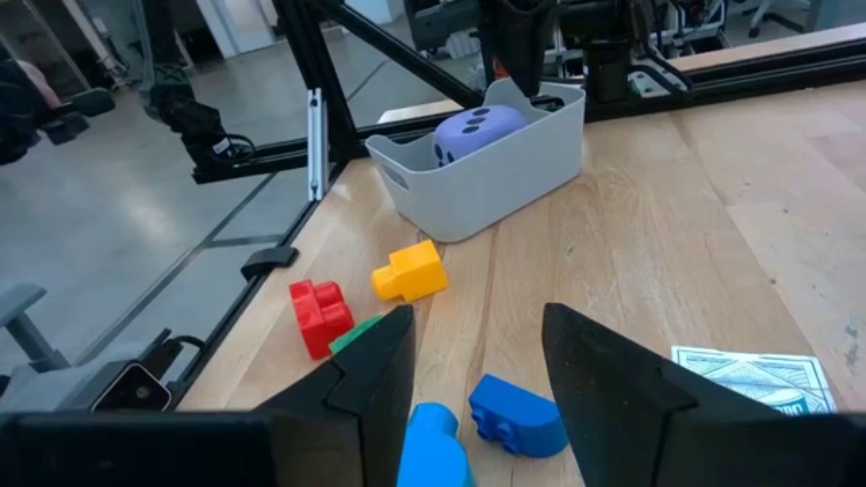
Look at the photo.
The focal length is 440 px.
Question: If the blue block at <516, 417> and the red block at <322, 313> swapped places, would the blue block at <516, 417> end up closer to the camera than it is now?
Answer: no

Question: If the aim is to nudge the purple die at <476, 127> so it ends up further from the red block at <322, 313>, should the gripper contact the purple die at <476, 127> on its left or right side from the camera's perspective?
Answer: left

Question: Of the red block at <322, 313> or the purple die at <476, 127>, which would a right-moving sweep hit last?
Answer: the purple die

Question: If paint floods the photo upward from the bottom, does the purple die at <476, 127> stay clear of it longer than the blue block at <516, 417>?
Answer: yes

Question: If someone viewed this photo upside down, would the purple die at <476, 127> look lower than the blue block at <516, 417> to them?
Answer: yes

